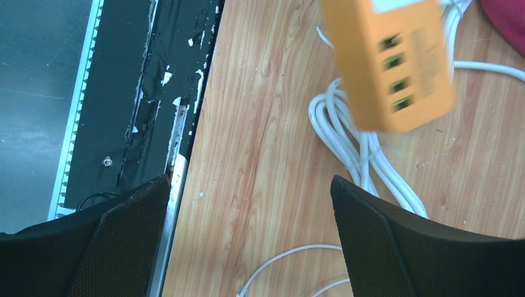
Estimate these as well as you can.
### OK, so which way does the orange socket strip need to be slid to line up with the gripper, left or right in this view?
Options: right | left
left

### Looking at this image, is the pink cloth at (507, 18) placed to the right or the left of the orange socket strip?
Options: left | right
right

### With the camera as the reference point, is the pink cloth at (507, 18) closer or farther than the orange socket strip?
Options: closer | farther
farther

